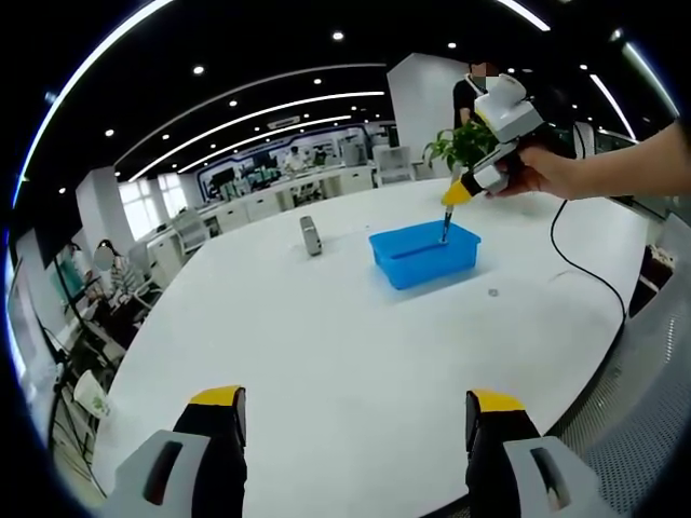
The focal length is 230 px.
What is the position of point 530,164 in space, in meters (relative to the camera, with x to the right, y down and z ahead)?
(0.196, -0.133, 0.179)

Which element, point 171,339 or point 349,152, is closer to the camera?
point 171,339

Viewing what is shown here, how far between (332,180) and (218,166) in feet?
12.454

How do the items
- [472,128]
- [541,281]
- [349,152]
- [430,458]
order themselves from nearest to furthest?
[430,458], [541,281], [472,128], [349,152]

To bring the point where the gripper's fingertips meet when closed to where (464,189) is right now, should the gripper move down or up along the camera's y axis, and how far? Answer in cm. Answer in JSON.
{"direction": "up", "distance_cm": 17.2}

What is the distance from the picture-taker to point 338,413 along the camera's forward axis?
0.191m

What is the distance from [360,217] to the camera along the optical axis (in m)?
0.701

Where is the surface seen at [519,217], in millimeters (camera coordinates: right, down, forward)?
(471, -186, 525)

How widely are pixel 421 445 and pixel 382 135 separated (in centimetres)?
571.2

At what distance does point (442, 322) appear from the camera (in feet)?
0.886

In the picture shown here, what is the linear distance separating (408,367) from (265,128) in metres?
5.851

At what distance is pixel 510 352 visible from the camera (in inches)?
8.04

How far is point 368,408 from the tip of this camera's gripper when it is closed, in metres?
0.099

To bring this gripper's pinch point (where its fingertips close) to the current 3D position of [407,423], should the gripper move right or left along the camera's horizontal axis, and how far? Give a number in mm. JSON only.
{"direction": "right", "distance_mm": 40}

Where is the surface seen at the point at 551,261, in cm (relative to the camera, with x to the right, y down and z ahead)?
(37.2, -3.7, 32.3)

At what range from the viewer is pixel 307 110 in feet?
13.169

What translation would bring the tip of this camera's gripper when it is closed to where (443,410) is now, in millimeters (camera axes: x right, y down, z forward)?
(74, 60, 58)

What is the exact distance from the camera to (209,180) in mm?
4482

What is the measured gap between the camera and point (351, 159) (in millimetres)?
3047

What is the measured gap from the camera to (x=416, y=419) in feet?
0.567

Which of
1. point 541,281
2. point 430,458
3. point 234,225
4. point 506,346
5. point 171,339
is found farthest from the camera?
point 234,225

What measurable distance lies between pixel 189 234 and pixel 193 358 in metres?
2.767

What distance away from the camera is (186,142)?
124.63 inches

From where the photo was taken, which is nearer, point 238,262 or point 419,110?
point 238,262

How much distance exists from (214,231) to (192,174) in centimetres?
397.7

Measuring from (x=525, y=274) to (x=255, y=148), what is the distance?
586.6 cm
